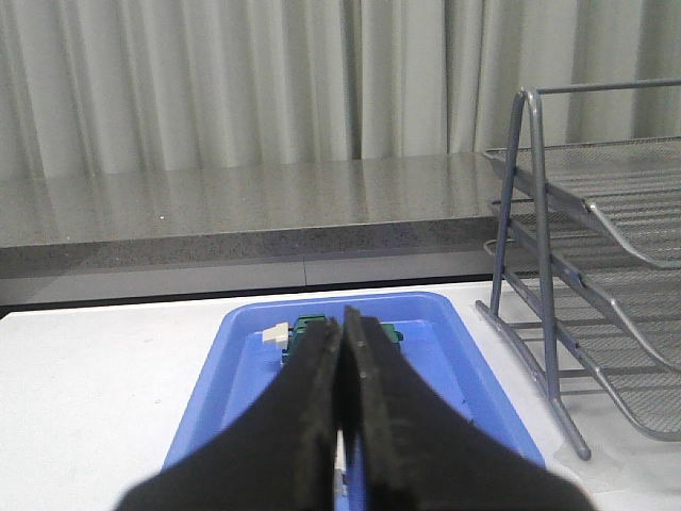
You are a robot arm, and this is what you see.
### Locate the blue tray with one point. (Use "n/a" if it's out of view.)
(234, 372)

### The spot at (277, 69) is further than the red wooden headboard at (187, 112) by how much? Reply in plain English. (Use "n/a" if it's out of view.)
n/a

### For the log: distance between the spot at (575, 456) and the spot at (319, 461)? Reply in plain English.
Just about 39.1 cm.

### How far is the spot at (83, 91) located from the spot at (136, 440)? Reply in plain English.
About 106.5 cm.

